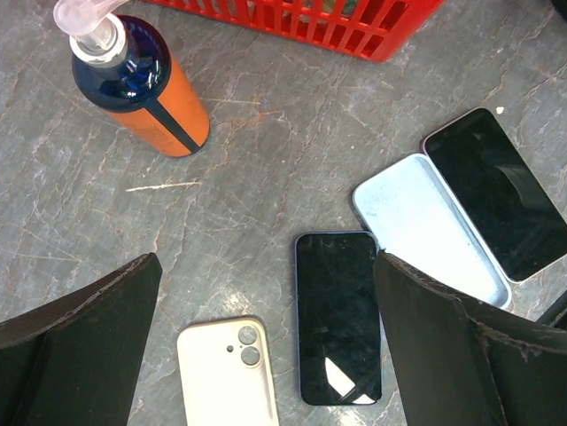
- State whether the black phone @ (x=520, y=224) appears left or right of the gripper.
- Right.
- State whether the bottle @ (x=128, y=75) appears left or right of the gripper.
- Left.
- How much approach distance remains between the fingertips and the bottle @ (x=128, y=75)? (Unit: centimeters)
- Roughly 10.7 cm.
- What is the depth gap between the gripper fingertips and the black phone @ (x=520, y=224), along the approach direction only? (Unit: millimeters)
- Roughly 119 mm.
